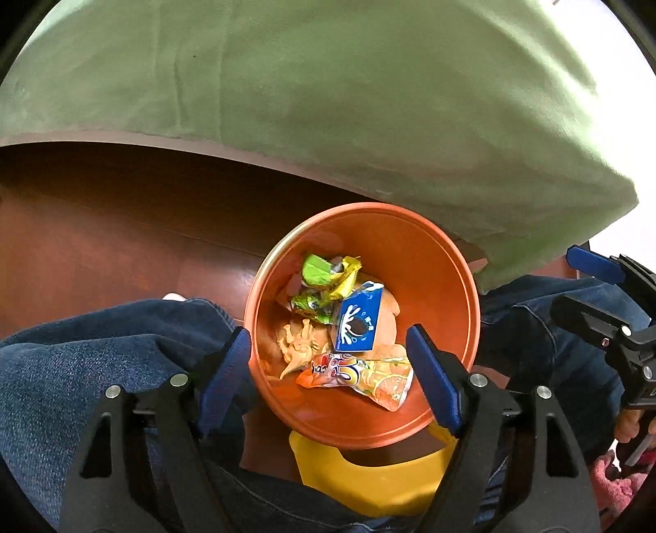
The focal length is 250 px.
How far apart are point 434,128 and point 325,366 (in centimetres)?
26.9

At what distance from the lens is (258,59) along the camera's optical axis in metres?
0.126

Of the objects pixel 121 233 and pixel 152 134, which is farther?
pixel 121 233

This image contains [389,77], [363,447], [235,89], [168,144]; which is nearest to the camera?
[389,77]

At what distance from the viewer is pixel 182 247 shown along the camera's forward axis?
1.438ft

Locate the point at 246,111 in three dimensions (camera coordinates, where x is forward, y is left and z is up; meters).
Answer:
(0.175, 0.070, 0.131)

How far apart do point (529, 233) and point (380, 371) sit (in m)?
0.247

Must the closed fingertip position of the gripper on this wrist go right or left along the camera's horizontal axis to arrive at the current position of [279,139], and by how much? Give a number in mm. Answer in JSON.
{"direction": "left", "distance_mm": 45}

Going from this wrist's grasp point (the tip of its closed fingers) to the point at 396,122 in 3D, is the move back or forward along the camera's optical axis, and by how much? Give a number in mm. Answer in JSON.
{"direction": "forward", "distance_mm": 32}

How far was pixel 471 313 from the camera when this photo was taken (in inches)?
9.87

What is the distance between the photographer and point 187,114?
18.0cm

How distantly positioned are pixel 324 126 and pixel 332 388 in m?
0.289

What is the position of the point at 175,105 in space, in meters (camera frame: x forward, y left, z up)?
(0.166, 0.143, 0.150)

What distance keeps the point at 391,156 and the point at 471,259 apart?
0.894 feet

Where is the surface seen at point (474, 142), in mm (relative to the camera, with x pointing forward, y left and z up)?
(155, -113, 96)

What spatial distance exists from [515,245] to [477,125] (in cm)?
20.4

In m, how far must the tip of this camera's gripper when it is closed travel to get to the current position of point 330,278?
0.132

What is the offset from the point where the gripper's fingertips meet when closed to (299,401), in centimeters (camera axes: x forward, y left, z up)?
(9.7, 2.9, -10.1)

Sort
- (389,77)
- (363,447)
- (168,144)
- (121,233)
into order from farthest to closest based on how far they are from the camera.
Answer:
(121,233), (168,144), (363,447), (389,77)

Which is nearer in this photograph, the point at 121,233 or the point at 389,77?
the point at 389,77

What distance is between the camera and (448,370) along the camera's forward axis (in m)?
0.080

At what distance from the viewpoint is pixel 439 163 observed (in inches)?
7.48

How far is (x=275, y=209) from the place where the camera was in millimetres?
490

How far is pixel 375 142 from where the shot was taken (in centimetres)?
18.9

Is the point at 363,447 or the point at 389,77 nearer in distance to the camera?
the point at 389,77

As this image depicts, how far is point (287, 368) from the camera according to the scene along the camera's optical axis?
0.278 metres
